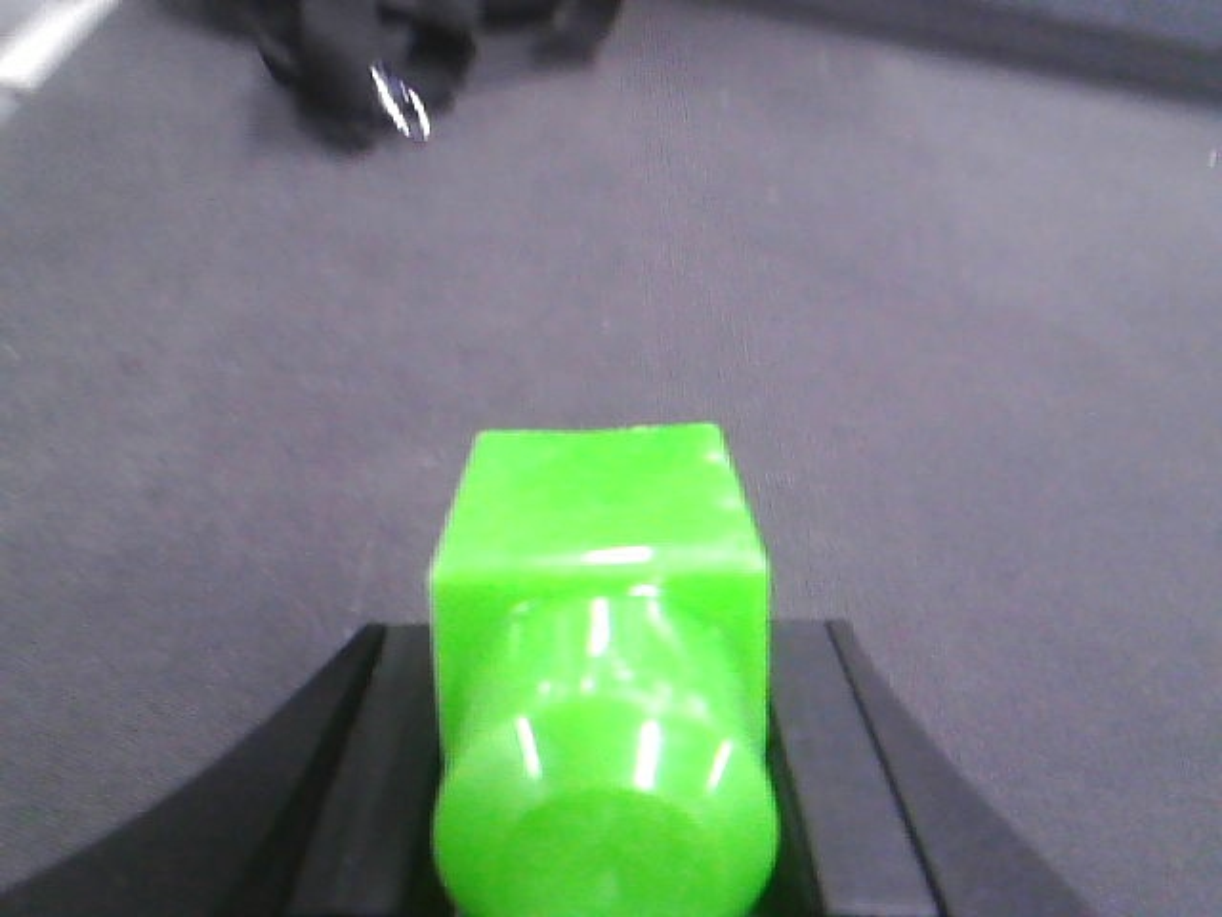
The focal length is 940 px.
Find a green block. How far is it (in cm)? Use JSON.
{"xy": [600, 568], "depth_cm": 9.0}
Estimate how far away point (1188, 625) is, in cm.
38.1
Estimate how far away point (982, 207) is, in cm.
60.6
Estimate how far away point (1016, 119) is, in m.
0.71
